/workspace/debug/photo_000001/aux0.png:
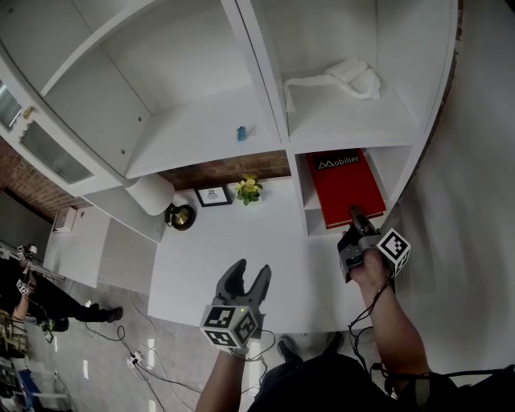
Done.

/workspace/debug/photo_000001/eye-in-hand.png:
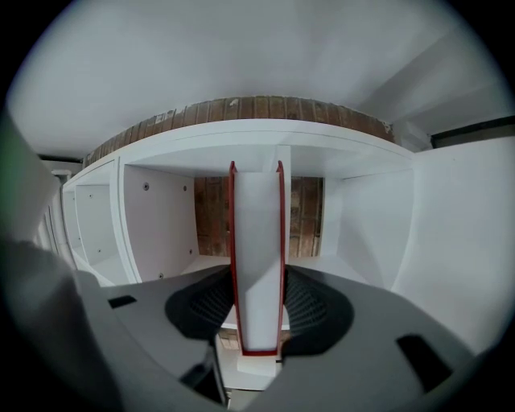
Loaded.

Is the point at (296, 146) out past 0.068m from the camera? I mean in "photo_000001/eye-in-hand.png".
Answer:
Yes.
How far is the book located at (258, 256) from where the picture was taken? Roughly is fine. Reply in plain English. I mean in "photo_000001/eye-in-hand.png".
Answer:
The camera is 0.09m from the book located at (258, 256).
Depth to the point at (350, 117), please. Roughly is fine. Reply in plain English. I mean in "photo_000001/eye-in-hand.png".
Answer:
It's 0.38m away.
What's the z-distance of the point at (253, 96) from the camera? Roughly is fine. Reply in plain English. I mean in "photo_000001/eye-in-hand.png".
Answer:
About 0.38m from the camera.
